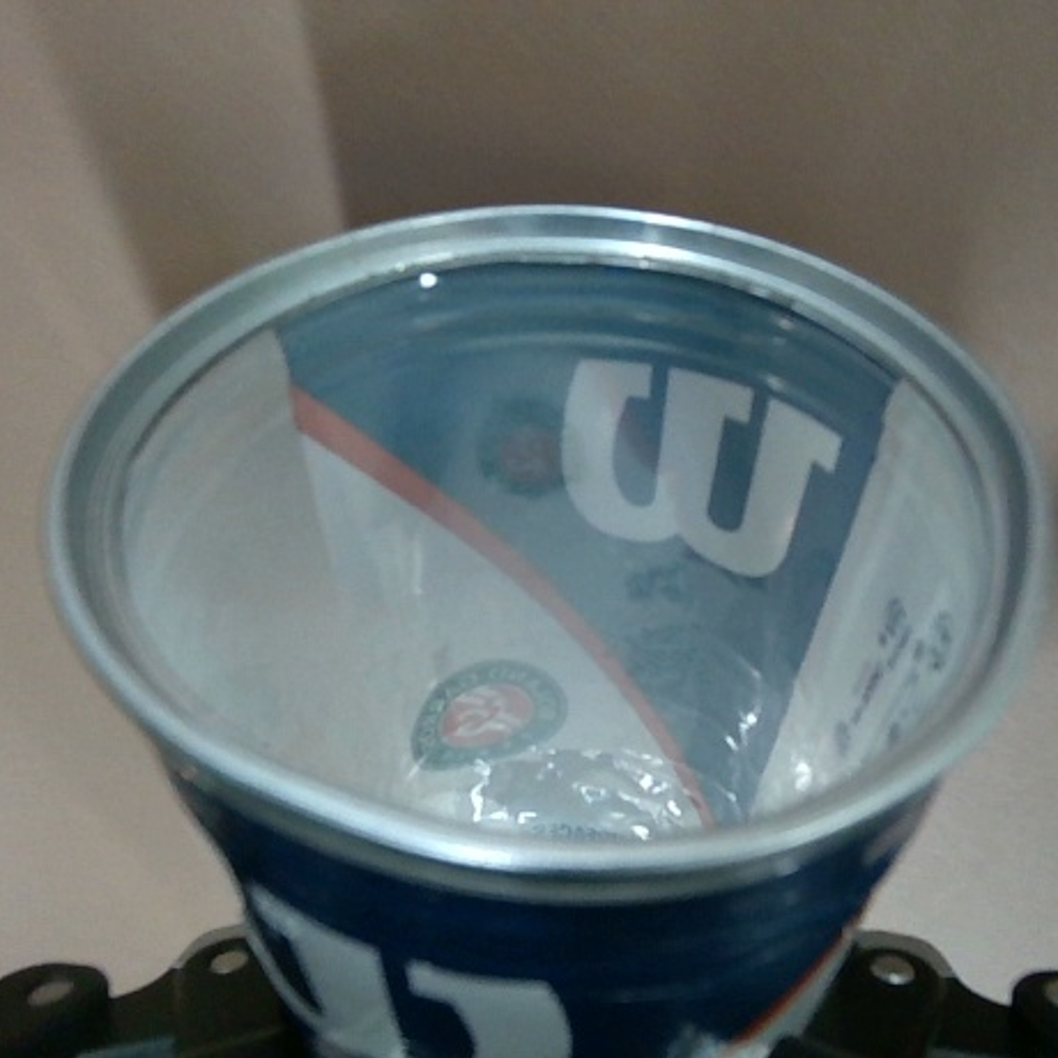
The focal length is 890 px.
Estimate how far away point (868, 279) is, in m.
0.106
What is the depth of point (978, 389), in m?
0.108
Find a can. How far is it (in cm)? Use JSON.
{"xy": [553, 576], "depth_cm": 13.8}
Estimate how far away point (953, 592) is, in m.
0.110
